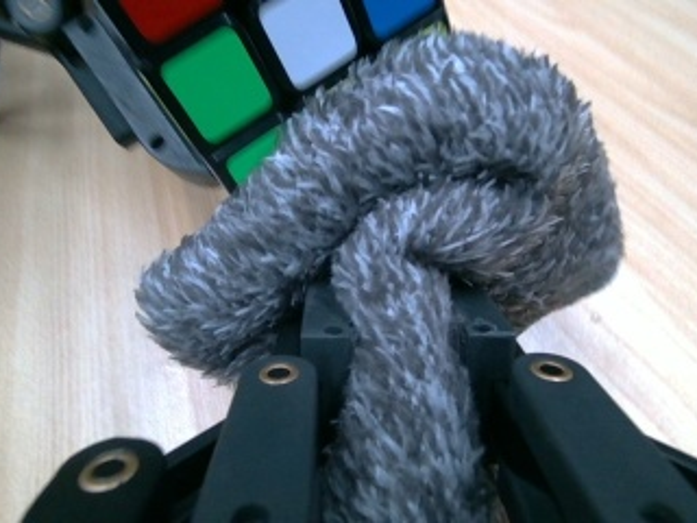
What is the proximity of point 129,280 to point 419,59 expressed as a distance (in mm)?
163

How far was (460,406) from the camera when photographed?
71 mm

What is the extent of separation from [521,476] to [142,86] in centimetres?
10.2

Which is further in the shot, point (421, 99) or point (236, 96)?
point (236, 96)

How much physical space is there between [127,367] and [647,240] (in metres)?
0.22

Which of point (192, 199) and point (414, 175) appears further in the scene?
point (192, 199)

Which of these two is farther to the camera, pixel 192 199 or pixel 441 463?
pixel 192 199

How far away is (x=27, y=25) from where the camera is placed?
9.7cm

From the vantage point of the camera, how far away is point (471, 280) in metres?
0.09

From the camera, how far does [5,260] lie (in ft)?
0.68

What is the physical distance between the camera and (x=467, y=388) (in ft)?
0.24

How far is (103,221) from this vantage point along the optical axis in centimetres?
21.9

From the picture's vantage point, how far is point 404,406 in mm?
69

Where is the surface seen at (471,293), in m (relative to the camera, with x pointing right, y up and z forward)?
(0.022, -0.006, 0.085)

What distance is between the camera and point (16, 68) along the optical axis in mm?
297

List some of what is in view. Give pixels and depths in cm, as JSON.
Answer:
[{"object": "fuzzy grey cloth", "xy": [408, 229], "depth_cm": 8.2}]

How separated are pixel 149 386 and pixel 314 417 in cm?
13.2

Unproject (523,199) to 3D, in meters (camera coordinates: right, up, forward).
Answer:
(0.031, 0.011, 0.083)
